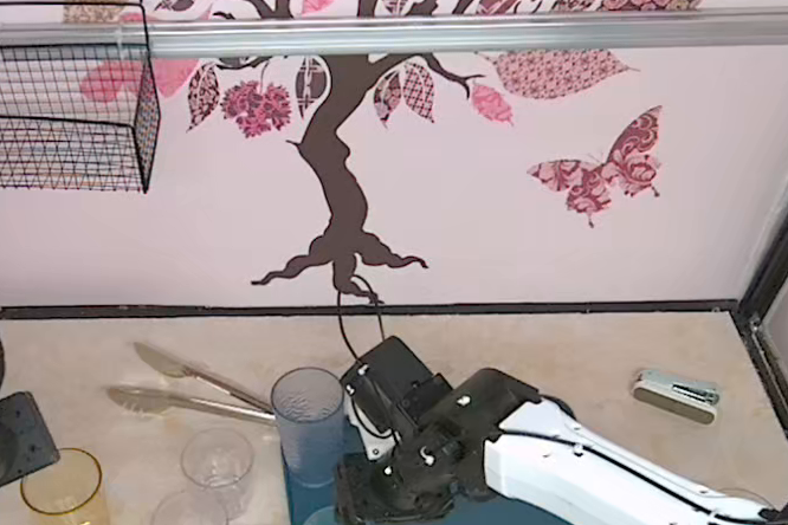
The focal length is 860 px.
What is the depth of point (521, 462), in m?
0.594
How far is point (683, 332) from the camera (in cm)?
120.9
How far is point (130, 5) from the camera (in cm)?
92.0
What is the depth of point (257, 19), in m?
0.948
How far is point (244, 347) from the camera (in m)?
1.204
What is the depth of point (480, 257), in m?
1.240
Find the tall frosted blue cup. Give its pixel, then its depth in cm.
(309, 401), 101.2 cm
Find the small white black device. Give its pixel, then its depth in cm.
(697, 401), 110.9 cm
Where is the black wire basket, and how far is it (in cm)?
(66, 120), 81.7 cm
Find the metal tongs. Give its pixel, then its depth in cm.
(201, 390), 113.7 cm
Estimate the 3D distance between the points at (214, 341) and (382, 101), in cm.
40.0
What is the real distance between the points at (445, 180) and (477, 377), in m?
0.551
